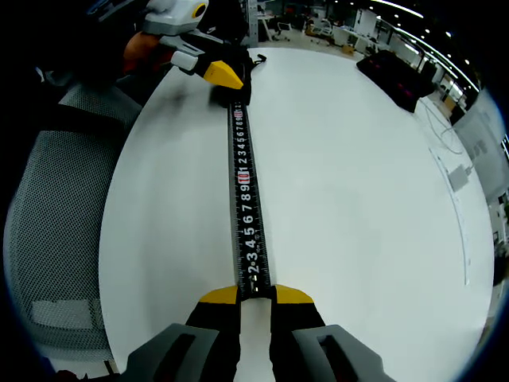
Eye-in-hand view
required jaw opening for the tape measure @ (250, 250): 2 centimeters
